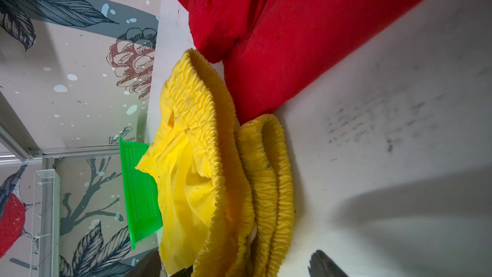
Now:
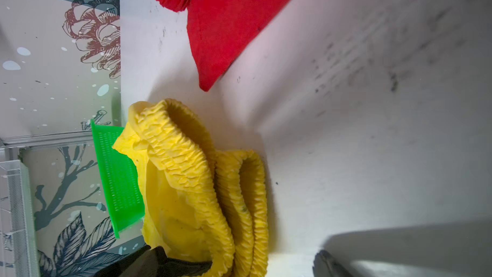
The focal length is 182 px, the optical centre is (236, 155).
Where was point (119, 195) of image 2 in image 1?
[138, 207]
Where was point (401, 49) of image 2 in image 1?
[394, 122]
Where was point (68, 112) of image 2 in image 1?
[99, 128]
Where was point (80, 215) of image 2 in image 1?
[99, 224]
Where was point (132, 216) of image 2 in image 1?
[147, 229]
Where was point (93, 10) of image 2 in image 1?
[133, 44]
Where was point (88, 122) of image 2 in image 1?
[114, 137]
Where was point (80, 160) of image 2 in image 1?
[104, 171]
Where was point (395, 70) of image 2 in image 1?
[390, 137]
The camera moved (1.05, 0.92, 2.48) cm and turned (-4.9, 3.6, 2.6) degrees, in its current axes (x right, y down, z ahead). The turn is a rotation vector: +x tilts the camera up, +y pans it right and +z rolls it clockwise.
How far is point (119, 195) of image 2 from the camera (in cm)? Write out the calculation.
In image 1: (138, 207)
Lens distortion: small
With the camera's turn undone = (138, 207) rotated by (4.9, -3.6, -2.6) degrees = (127, 197)
Parallax in x = 127 - 119 = 8 px, too small to triangulate
Estimated depth: about 55.0 cm
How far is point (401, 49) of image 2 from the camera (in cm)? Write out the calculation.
In image 1: (394, 122)
Lens distortion: small, but non-square pixels can throw off triangulation
Estimated depth: about 6.1 cm
